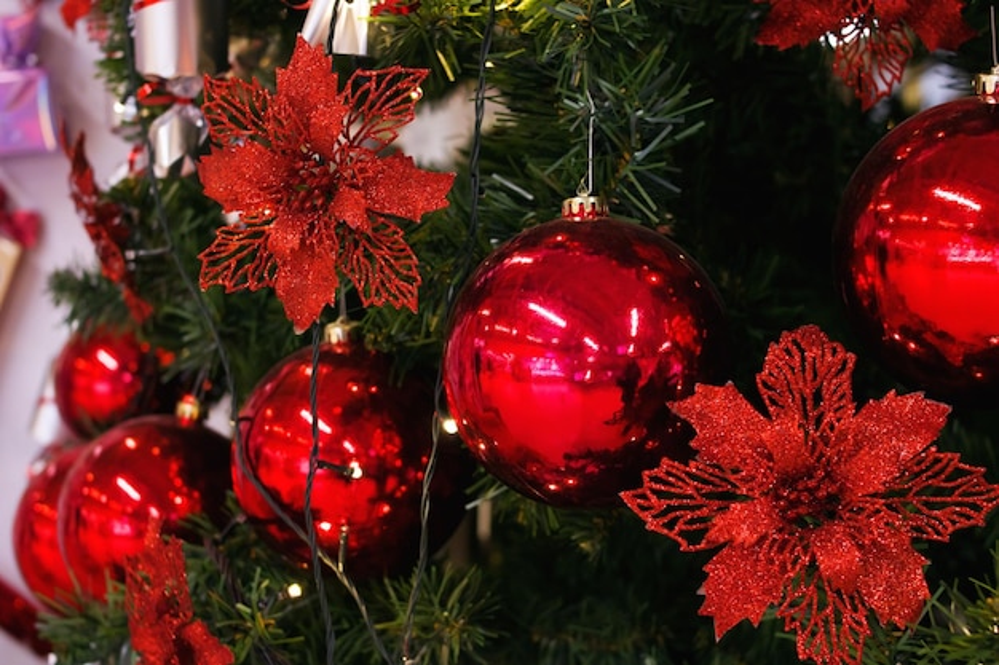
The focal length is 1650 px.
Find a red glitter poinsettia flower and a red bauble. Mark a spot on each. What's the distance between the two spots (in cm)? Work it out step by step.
Red glitter poinsettia flower: pixel (315, 185), depth ≈ 72.8 cm
Red bauble: pixel (581, 354), depth ≈ 69.1 cm
Offset across the image ≈ 13.8 cm
Depth offset = 72.8 − 69.1 = 3.7 cm
Total distance = √(offset across the image² + depth offset²) = √(13.8² + 3.7²) = 14.3 cm
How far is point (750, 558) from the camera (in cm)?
65.7
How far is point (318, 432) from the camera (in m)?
0.793
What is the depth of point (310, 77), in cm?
72.0
